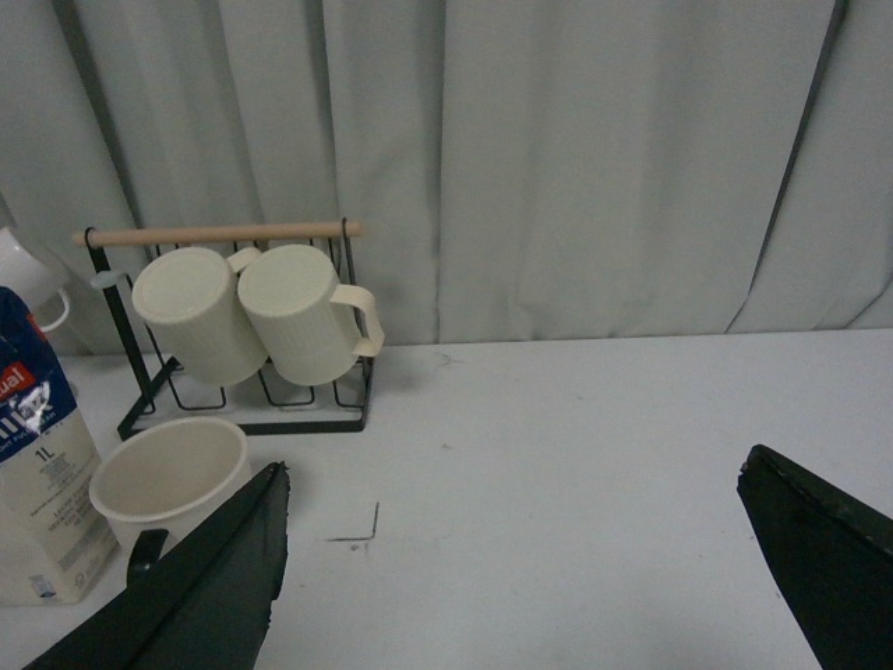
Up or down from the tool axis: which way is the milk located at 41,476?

Down.

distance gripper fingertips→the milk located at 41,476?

33.6 cm.

